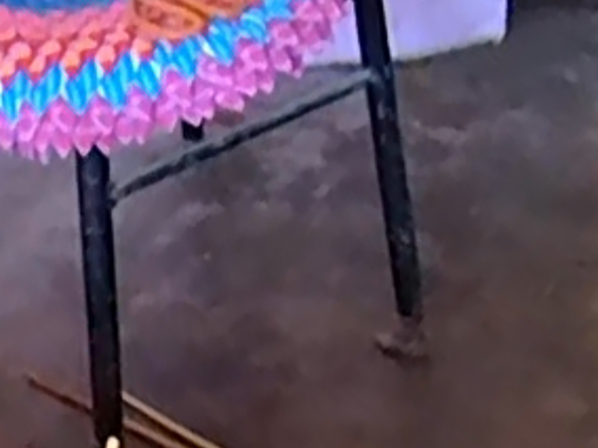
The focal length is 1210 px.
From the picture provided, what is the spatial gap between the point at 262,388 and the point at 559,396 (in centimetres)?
25.6

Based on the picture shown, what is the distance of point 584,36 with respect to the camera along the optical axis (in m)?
1.463

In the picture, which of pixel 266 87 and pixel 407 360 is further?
pixel 407 360

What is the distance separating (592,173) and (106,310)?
593mm

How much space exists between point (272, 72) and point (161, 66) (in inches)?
3.08

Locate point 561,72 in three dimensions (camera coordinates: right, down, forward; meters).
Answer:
(0.302, -0.176, 1.436)

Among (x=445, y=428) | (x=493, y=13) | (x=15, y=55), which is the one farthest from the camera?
(x=493, y=13)

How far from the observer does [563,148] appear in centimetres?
130.9

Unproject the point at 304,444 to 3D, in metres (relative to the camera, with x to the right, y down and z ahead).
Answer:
(0.004, 0.189, 1.046)

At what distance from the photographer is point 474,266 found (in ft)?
3.919

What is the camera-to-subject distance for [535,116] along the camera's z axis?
1.368 m

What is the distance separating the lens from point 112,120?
2.601 ft

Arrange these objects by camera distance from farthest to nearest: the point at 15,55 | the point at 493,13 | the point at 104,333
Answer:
the point at 493,13
the point at 104,333
the point at 15,55

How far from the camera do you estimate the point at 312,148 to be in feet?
4.452

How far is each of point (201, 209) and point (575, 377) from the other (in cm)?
41.4

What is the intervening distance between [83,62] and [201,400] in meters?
0.401

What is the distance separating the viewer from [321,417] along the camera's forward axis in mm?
1069

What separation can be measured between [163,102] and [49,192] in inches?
19.14

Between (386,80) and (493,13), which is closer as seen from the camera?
(386,80)

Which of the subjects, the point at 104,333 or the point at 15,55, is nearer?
the point at 15,55

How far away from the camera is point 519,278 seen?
117.3 cm

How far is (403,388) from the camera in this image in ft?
3.541

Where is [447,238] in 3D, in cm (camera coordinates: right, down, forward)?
(14.5, 1.4, 121.7)
